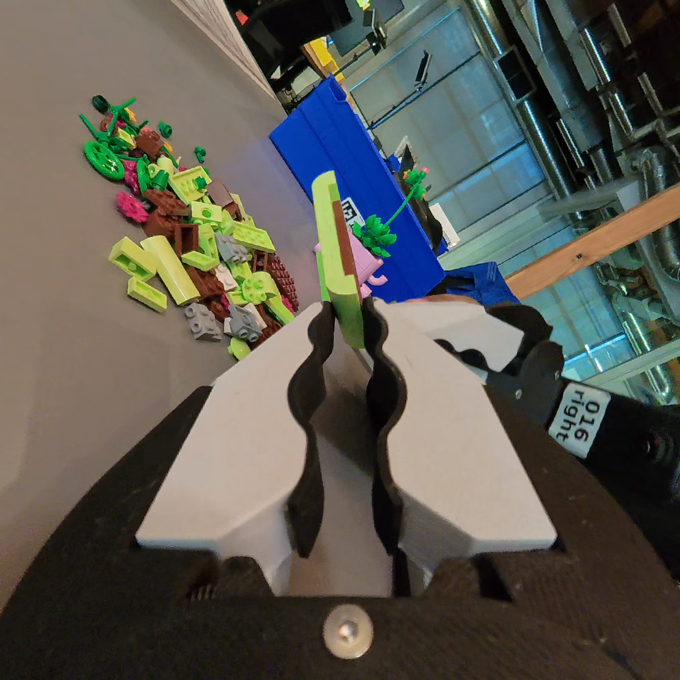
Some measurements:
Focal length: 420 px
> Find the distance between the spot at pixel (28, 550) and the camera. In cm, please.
It's 9.9cm away.
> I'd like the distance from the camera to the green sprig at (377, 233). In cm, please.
Around 41.2cm.
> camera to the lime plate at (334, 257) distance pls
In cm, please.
About 14.4cm from the camera.
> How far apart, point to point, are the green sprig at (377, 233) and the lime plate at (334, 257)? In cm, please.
Close to 28.1cm.
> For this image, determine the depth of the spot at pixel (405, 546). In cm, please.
7.6cm, roughly.
